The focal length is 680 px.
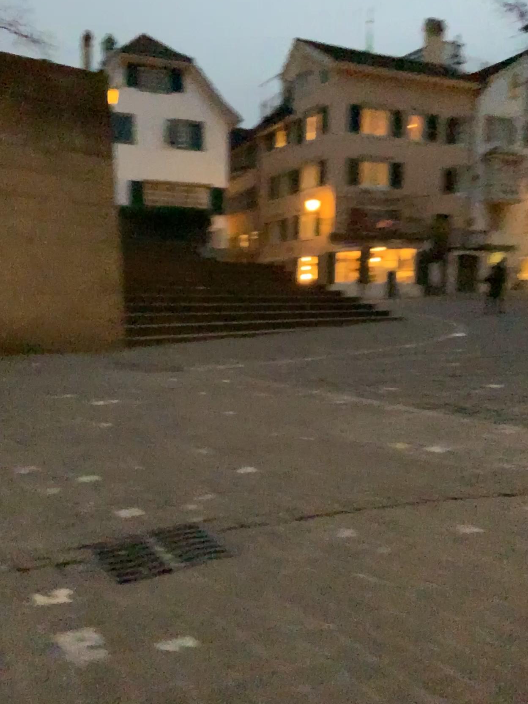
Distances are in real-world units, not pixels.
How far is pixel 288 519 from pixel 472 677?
1.32 meters

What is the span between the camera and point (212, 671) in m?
1.61

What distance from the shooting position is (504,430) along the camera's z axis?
14.6 feet

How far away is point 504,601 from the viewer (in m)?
1.98

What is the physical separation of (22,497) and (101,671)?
160cm

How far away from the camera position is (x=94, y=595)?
6.92 feet

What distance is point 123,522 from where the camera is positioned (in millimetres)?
2806

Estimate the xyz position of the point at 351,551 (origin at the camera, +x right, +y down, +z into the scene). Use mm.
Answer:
(316, 718, 2443)

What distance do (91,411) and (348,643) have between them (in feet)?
10.8

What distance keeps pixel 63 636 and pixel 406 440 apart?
2.77 metres

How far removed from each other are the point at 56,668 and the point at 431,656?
913 mm

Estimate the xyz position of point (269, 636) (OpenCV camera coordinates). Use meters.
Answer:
(0.01, 0.76, 1.80)

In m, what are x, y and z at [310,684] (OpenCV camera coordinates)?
(0.11, 0.76, 1.55)

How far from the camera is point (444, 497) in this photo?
3.08 metres

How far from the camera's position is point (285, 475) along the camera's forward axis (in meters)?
3.47

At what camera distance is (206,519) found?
112 inches

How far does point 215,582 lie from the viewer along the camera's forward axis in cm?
220
